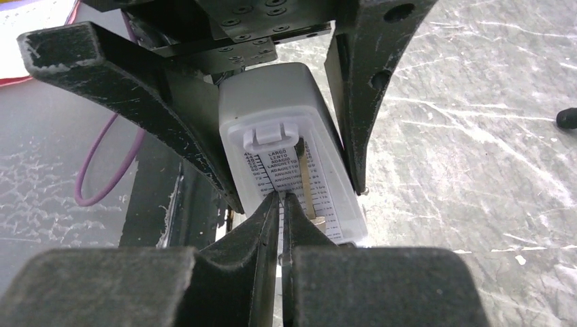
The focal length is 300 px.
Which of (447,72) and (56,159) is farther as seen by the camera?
(56,159)

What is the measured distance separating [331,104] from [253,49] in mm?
217

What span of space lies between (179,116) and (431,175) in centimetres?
25.4

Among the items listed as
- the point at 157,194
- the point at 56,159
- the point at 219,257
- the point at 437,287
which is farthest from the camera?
the point at 56,159

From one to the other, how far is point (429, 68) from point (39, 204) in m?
0.50

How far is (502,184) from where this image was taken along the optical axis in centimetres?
27.4

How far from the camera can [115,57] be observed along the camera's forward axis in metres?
0.08

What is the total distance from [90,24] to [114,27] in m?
0.53

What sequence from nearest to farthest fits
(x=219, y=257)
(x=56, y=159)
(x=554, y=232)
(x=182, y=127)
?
(x=219, y=257) < (x=182, y=127) < (x=554, y=232) < (x=56, y=159)

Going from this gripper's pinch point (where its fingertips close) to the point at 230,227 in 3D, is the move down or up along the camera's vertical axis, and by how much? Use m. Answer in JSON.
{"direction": "down", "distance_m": 0.049}

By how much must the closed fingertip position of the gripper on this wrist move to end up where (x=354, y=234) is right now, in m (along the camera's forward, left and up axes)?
(0.050, -0.047, -0.030)

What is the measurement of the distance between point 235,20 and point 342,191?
9.6 cm

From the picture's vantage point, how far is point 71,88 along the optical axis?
0.268ft

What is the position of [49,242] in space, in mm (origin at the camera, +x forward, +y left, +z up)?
(327, 274, -89)

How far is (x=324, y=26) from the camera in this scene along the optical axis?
147mm

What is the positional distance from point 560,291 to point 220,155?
0.915 feet

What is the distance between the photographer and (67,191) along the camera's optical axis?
35.6 cm

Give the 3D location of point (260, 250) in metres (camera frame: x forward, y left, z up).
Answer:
(0.079, 0.009, -0.024)

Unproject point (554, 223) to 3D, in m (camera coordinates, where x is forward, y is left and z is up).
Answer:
(0.251, -0.224, -0.052)

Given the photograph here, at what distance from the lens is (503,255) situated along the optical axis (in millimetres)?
246

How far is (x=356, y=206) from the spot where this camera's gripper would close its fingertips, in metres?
0.05

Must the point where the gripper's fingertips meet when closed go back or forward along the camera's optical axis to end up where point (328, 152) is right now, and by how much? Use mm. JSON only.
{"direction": "back", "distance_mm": 22}

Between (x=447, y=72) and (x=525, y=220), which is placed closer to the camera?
(x=525, y=220)

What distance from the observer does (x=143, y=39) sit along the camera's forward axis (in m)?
0.30

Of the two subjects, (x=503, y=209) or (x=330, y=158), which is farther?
(x=503, y=209)

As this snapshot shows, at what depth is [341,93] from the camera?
0.11 m

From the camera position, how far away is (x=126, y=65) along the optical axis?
82 millimetres
